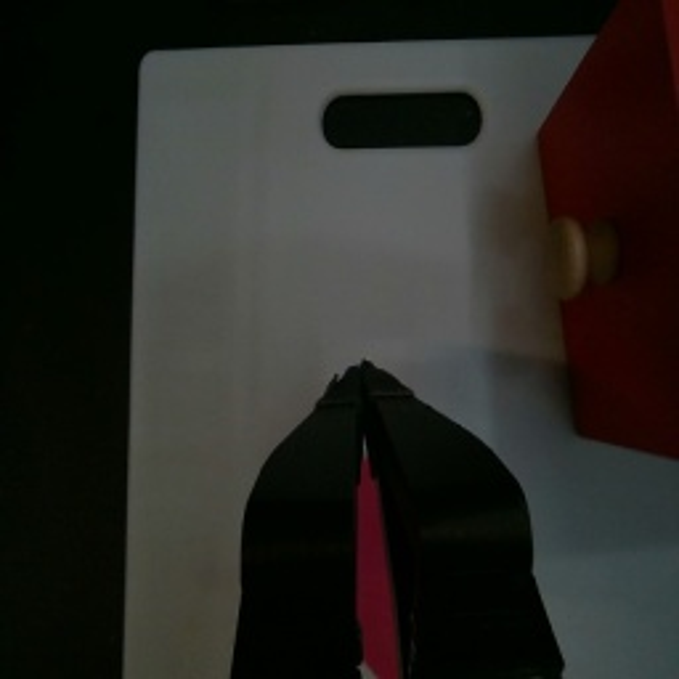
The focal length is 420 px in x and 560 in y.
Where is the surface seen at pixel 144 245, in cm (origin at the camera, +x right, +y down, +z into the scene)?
(-10.6, -3.9, 22.7)

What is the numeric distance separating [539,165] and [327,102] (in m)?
0.118

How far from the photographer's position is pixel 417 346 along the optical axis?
21.4 centimetres

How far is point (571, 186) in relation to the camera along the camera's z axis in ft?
0.636

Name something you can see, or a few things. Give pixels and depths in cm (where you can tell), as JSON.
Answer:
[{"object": "board", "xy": [266, 266], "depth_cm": 22.3}, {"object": "drawer knob", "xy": [592, 253]}]

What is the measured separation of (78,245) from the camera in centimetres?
23.3

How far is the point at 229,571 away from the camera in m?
0.208

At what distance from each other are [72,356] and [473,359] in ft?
0.709

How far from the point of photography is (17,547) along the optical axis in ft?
0.720

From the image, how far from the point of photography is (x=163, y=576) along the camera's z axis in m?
0.209

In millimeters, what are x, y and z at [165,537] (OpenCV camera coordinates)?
(-87, 75, 211)

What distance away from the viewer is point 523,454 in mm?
206

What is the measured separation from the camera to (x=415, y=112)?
22.7 cm

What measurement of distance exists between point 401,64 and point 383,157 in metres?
0.042

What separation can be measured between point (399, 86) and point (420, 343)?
0.352ft
